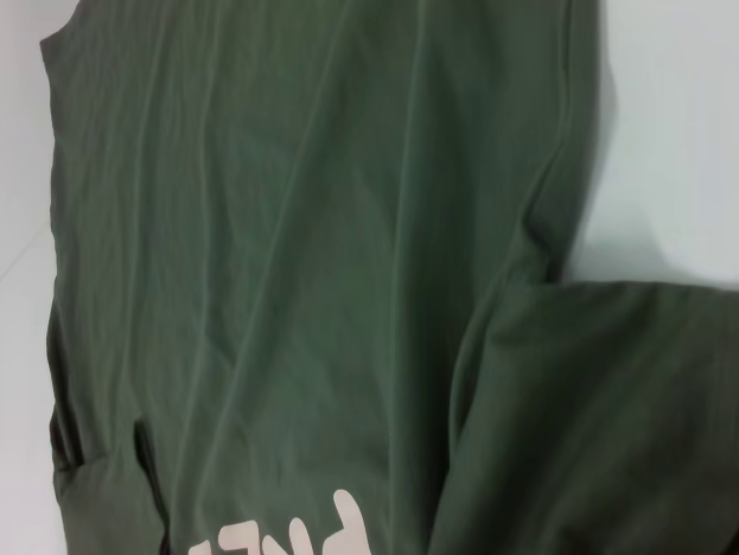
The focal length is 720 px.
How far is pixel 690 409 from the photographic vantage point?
192mm

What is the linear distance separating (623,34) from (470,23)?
2.38 inches

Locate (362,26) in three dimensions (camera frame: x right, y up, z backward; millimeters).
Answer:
(-3, 105, -304)

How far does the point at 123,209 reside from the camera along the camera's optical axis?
51.0 cm

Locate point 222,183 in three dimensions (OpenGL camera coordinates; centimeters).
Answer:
(-8.3, 5.3, -40.8)

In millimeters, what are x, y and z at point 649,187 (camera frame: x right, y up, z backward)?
(83, 26, -213)

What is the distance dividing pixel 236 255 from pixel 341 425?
127 millimetres

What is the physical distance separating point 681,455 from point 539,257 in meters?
0.07

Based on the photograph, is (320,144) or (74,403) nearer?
(320,144)

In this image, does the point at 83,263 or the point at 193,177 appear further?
the point at 83,263

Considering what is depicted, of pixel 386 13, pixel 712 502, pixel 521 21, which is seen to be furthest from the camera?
pixel 386 13

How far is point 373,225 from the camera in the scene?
29.8 centimetres

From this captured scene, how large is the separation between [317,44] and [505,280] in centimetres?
17.3

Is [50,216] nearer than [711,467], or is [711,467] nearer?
[711,467]

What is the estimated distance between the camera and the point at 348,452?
0.974ft

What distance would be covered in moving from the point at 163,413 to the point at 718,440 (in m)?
0.33

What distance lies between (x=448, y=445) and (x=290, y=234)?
141 mm

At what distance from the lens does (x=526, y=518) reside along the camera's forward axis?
21.8 centimetres

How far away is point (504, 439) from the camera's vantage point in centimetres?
21.8

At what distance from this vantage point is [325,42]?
0.34 meters

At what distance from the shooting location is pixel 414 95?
28.1 cm

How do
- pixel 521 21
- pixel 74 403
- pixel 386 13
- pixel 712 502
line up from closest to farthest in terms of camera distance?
pixel 712 502
pixel 521 21
pixel 386 13
pixel 74 403

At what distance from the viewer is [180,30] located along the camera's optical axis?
47.0 cm
